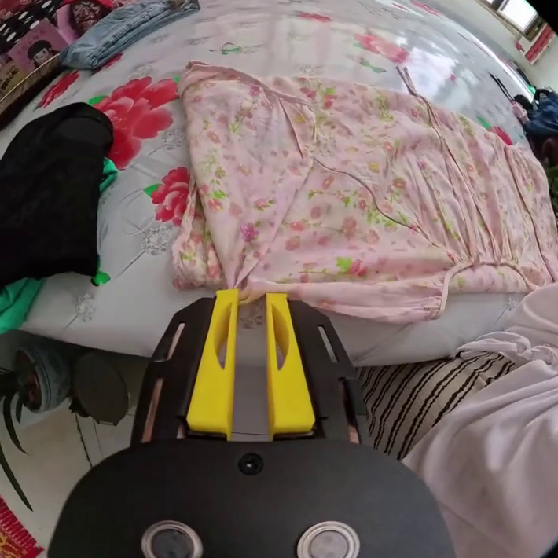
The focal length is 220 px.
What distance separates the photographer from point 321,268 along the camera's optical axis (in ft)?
0.702

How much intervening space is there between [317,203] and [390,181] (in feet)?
0.337

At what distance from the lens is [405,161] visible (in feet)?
0.803

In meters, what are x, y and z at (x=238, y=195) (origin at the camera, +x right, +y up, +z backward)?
(-0.040, 0.085, -0.213)

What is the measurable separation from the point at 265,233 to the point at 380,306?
0.435ft

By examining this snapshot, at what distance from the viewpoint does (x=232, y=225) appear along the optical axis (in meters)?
0.201

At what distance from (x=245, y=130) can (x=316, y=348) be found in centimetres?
25.0

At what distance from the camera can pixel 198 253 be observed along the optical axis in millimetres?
193

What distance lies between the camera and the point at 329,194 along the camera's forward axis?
0.228 m

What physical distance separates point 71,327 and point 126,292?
10.2 centimetres

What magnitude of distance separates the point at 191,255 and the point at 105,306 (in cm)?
12.2

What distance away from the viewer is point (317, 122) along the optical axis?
243mm

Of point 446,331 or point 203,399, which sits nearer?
point 203,399

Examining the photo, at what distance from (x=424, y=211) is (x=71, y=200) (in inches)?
15.41

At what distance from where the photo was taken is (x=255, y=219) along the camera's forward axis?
0.700 feet

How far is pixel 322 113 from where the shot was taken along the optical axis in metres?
0.244

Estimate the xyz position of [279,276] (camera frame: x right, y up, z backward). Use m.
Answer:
(0.000, 0.003, -0.209)

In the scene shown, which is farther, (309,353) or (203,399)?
(309,353)

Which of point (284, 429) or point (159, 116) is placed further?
point (159, 116)

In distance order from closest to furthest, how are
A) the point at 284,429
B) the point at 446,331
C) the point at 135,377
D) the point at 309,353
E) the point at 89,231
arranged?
the point at 284,429 → the point at 309,353 → the point at 89,231 → the point at 446,331 → the point at 135,377

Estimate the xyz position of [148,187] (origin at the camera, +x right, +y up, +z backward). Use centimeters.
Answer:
(-14.8, 10.9, -21.7)

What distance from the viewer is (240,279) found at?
0.191 meters

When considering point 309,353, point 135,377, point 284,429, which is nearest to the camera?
point 284,429
